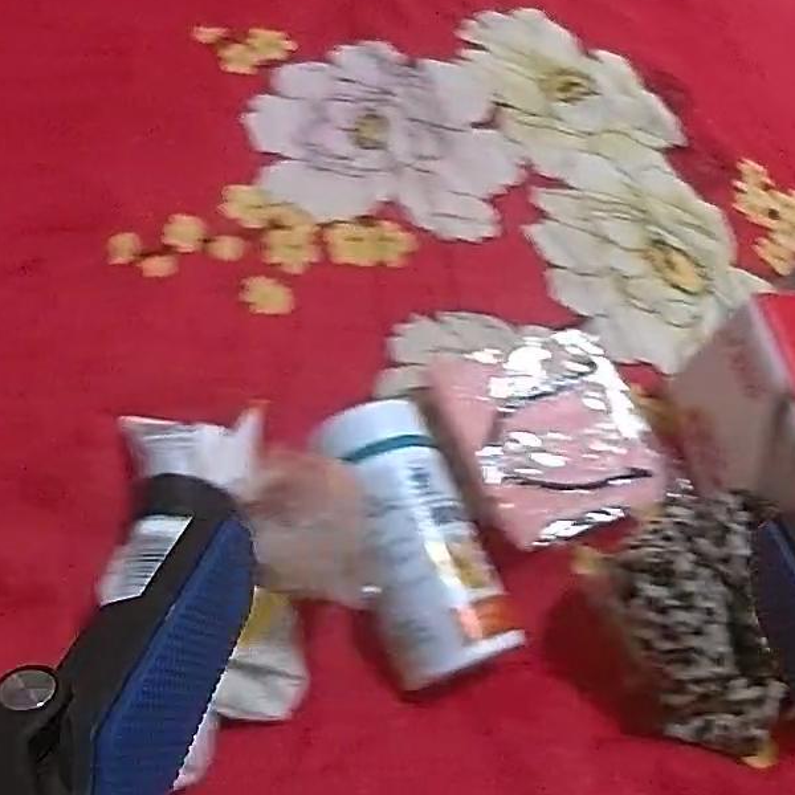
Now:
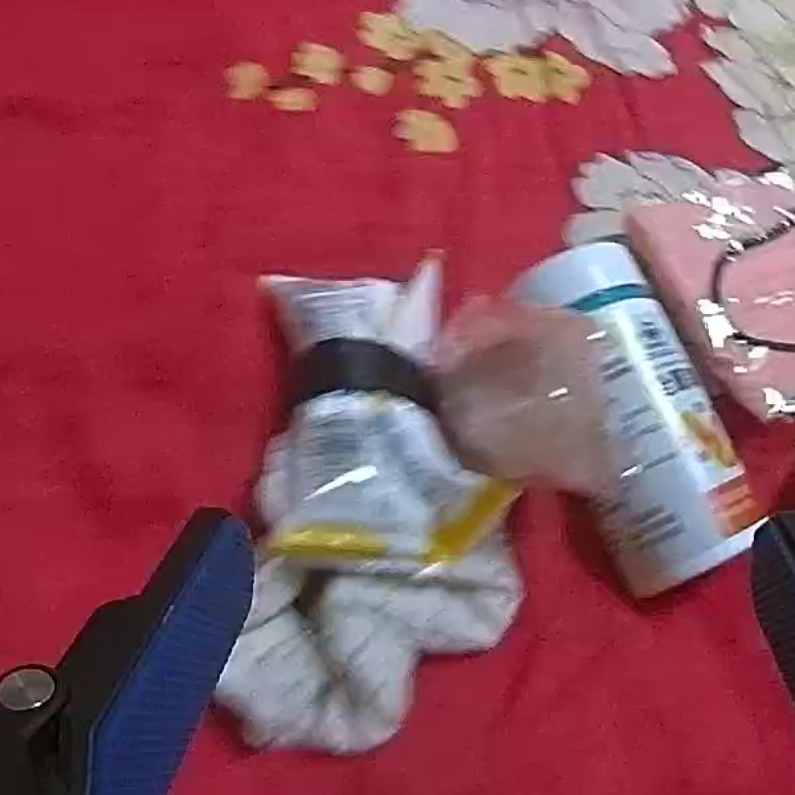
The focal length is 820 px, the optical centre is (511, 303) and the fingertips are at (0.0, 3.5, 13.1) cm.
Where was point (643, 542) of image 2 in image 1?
[407, 645]
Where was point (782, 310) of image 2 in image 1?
[557, 454]
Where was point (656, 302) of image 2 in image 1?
[434, 449]
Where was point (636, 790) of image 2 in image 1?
out of view
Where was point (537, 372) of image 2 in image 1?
[307, 509]
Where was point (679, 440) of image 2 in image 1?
[435, 565]
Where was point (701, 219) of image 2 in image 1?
[492, 375]
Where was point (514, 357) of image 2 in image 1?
[290, 496]
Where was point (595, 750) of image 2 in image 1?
out of view
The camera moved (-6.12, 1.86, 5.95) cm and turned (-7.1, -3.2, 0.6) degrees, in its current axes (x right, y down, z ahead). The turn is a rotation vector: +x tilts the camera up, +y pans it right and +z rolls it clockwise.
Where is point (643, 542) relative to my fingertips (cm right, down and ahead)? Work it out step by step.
Match in image 1: (407, 645)
Lens distortion: too large to triangulate
Depth ≈ 23.4 cm
Right of the camera ≈ 3.9 cm
Down from the camera ≈ 7.1 cm
From the fingertips = (right, down, depth) - fingertips = (3.9, 7.1, 23.4) - (0.0, 3.5, 13.1) = (3.9, 3.6, 10.3) cm
Would closing now pinch that exact spot? no
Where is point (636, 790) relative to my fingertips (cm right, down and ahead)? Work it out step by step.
Match in image 1: out of view, so can't triangulate
Depth ≈ 20.5 cm
Right of the camera ≈ 3.6 cm
Down from the camera ≈ 14.1 cm
From the fingertips = (right, down, depth) - fingertips = (3.6, 14.1, 20.5) - (0.0, 3.5, 13.1) = (3.6, 10.6, 7.4) cm
Would closing now pinch that exact spot? no
